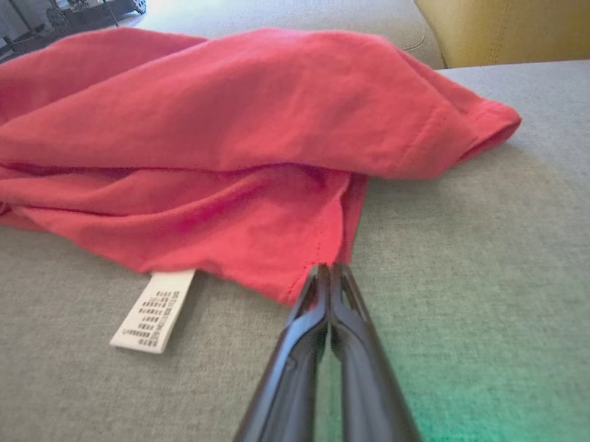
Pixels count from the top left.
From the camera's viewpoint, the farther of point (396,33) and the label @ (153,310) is point (396,33).
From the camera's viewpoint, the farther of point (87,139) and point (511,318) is point (87,139).
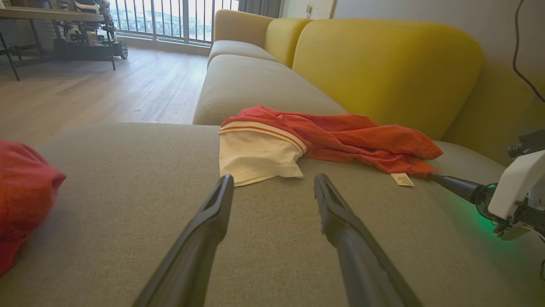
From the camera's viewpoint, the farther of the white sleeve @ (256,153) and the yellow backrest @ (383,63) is the yellow backrest.
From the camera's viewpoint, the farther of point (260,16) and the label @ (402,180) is point (260,16).
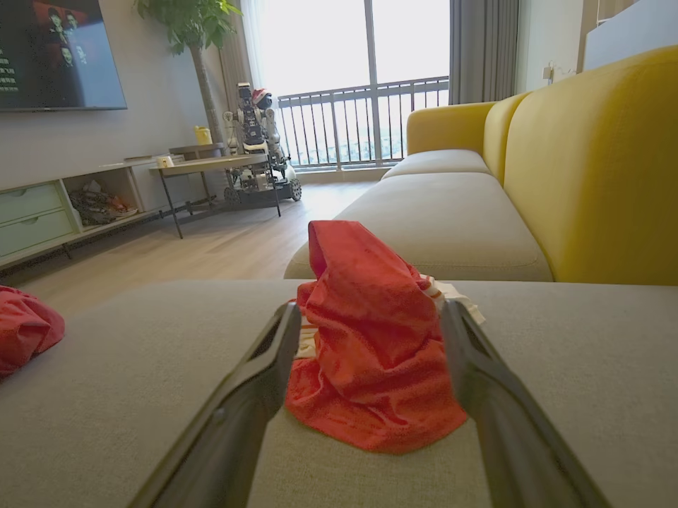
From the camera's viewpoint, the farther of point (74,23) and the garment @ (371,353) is point (74,23).
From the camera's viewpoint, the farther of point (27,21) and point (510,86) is point (510,86).
